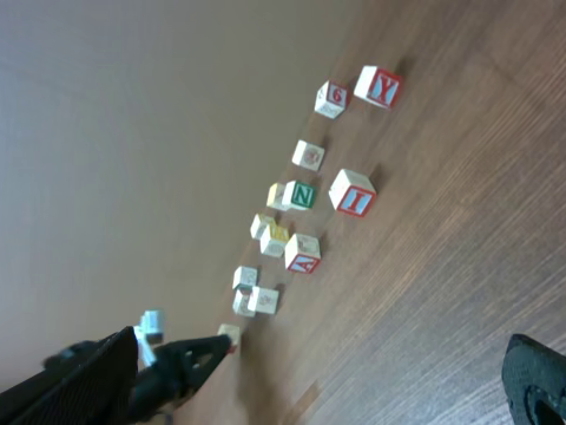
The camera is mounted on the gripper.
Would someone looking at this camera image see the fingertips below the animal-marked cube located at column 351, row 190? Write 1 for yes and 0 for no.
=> 1
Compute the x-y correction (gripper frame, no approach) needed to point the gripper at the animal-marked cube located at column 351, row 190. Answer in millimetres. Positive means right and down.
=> [26, 51]
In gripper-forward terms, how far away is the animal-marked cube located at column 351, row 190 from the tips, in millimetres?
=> 242
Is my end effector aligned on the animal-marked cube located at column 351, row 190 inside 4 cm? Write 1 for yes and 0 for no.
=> 0
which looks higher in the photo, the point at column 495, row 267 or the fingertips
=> the point at column 495, row 267
